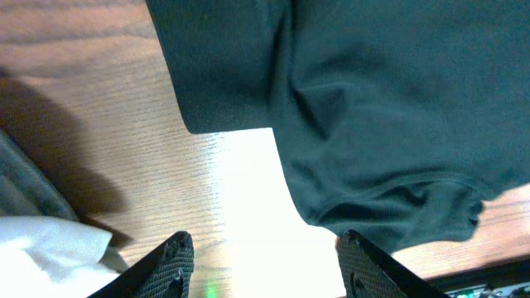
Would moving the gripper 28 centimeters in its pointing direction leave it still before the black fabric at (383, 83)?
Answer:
no
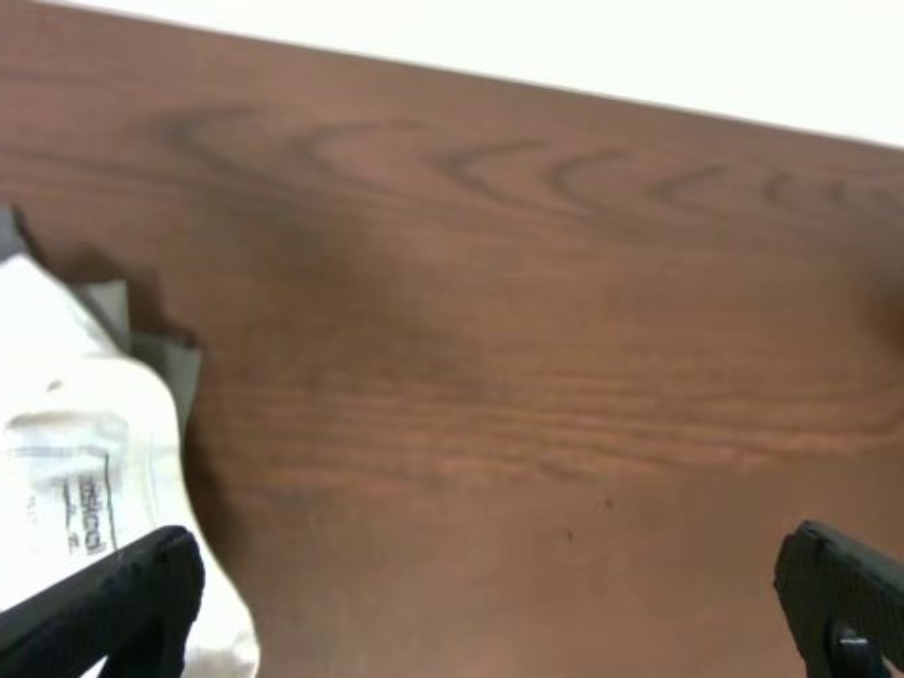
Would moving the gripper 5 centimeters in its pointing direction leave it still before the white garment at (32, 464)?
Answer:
yes
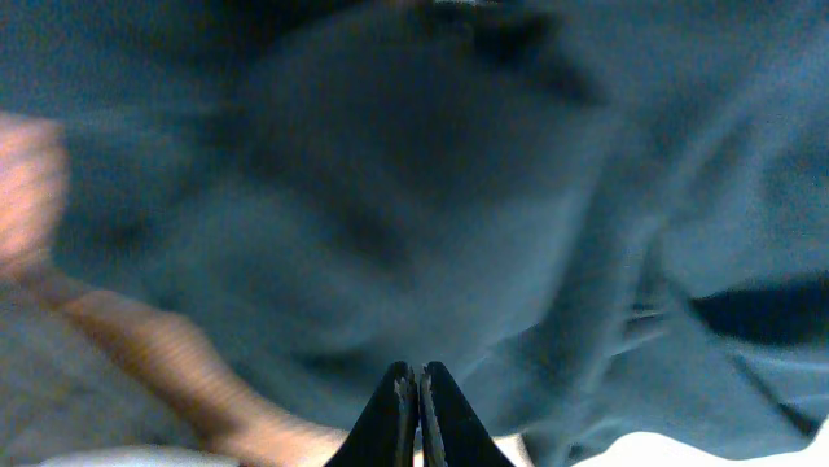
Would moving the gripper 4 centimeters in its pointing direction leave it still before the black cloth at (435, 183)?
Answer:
yes
